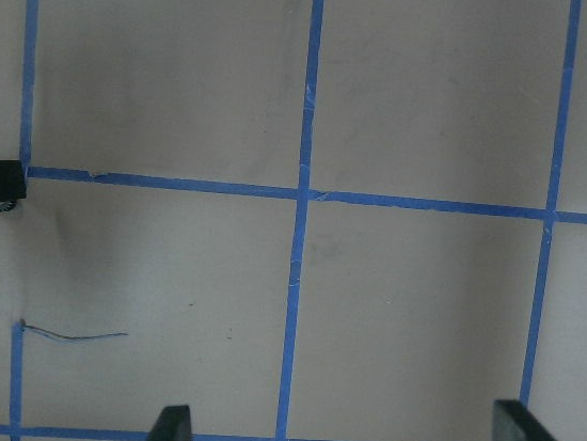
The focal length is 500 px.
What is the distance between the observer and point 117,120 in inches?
17.46

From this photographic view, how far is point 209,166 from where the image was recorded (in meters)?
0.452

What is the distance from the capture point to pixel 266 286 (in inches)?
18.23

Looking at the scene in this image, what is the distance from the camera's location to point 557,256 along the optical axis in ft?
1.565

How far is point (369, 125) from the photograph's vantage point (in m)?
0.457

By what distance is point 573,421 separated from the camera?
19.33 inches

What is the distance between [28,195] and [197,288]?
170 millimetres

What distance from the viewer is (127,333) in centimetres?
45.9

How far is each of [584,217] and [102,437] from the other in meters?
0.506

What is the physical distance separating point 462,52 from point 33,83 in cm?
38.3

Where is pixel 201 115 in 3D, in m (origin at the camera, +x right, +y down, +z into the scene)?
(-0.082, -0.093, 0.448)

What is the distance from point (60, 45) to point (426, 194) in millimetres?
351

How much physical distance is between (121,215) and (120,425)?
0.651ft

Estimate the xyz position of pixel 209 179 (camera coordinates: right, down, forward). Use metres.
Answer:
(-0.076, -0.037, 0.453)

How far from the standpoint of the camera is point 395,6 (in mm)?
450

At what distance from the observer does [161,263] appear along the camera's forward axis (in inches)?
17.94

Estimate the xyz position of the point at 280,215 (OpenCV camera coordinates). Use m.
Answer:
(-0.012, -0.005, 0.459)

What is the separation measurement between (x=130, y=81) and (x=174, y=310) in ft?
0.683
